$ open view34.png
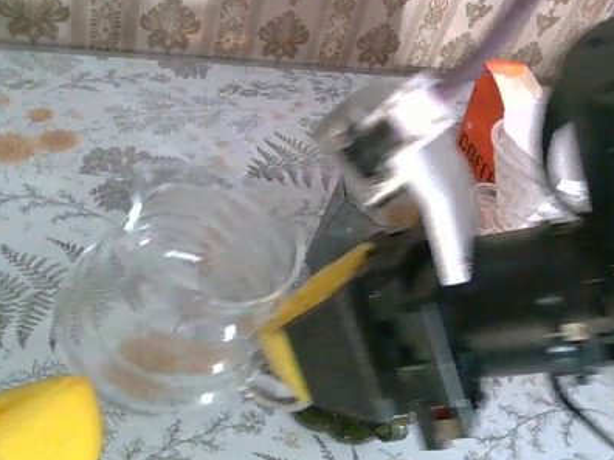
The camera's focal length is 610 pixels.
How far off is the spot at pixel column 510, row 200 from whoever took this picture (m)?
0.469 meters

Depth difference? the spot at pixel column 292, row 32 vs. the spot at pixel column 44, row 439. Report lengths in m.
0.685 meters

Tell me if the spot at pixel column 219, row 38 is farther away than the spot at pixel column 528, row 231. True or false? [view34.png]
true

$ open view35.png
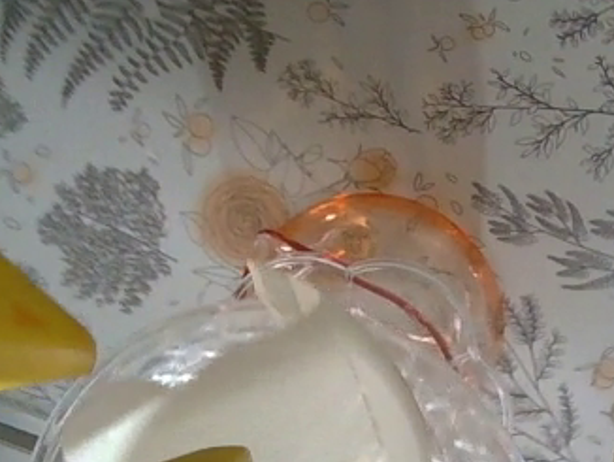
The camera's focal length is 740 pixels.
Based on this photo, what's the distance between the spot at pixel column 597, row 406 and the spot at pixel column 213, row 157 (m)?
0.189 meters

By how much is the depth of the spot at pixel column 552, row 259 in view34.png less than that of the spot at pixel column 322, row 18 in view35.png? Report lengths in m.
0.081 meters

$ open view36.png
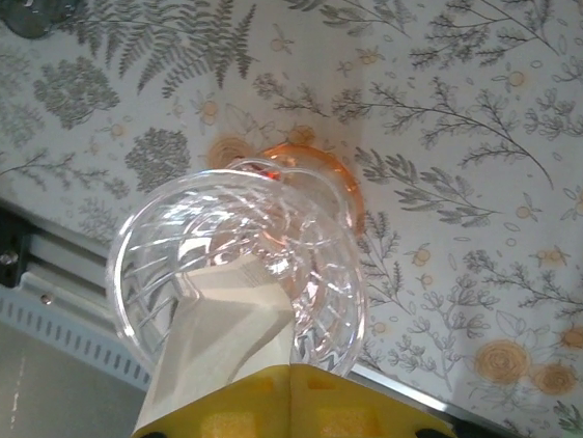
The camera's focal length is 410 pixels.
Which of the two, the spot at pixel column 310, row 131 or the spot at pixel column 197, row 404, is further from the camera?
the spot at pixel column 310, row 131

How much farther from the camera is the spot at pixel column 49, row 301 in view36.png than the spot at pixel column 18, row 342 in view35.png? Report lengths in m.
0.244 meters

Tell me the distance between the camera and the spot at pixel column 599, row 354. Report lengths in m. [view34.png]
0.205 meters

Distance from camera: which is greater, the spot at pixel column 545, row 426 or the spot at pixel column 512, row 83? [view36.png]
the spot at pixel column 545, row 426

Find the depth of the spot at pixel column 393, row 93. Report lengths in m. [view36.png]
0.280 meters

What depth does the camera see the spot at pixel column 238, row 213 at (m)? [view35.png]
0.313 meters

